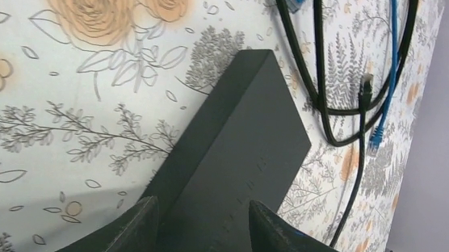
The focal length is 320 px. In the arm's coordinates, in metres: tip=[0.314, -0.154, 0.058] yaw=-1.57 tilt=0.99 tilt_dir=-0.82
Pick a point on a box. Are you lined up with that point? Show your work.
Box: at (231, 157)
Going straight down, the gripper lands at: (176, 196)
Gap right in the picture ≈ 0.040 m
Gap up in the picture ≈ 0.014 m
Picture right, in the arm's axes = (cos(yaw), sin(yaw)) = (cos(-1.57), sin(-1.57)) = (0.001, -1.000)
Picture up, in the arm's axes = (-sin(yaw), cos(yaw)) = (1.000, 0.001)
Move = gap right × picture right + gap up × picture up = 0.040 × (0.001, -1.000) + 0.014 × (1.000, 0.001) = (0.014, -0.040) m
Target = tip + move = (0.314, -0.154) + (0.014, -0.040) = (0.328, -0.194) m
Length of the move = √(0.014² + (-0.040)²) = 0.042 m
Lined up (within 0.02 m)? 0.042 ≥ 0.02, so no
